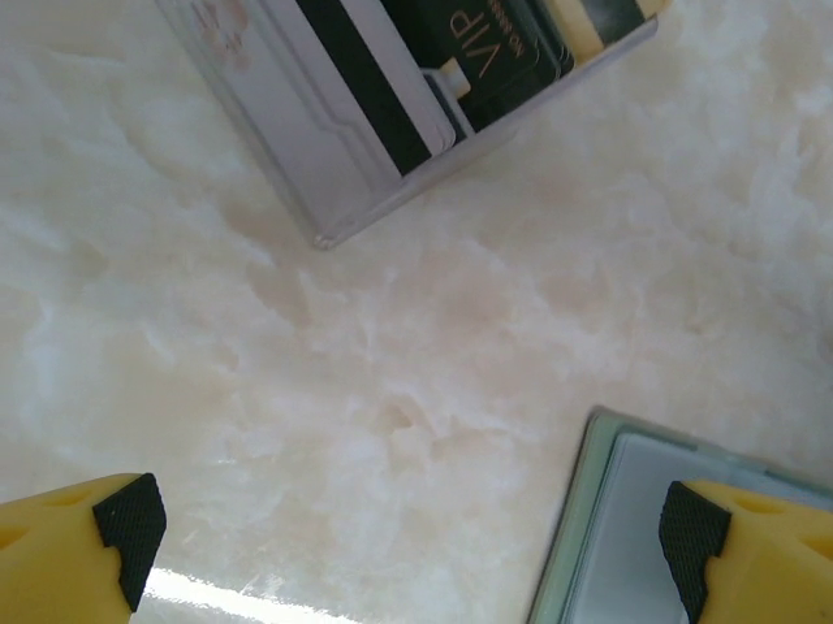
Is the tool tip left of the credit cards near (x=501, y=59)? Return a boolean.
True
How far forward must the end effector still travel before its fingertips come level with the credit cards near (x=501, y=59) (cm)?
10
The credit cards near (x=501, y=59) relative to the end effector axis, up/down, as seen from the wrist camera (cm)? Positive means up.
7
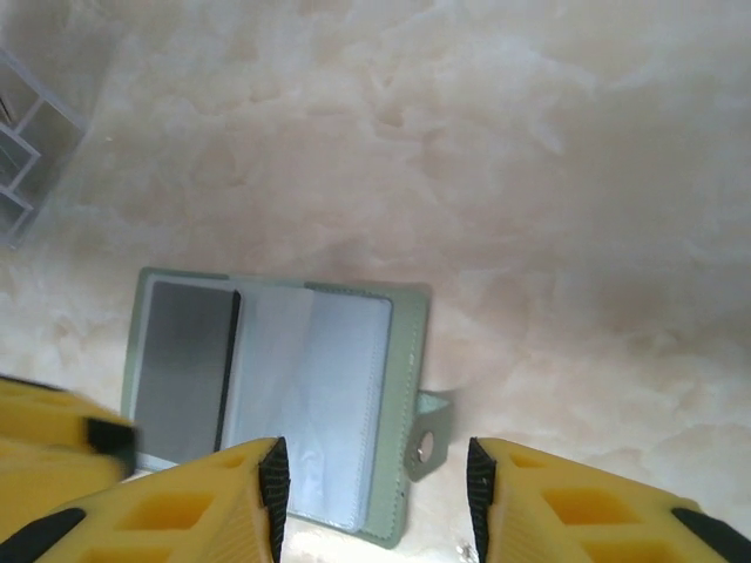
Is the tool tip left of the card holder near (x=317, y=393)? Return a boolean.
False
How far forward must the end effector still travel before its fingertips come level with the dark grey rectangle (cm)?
12
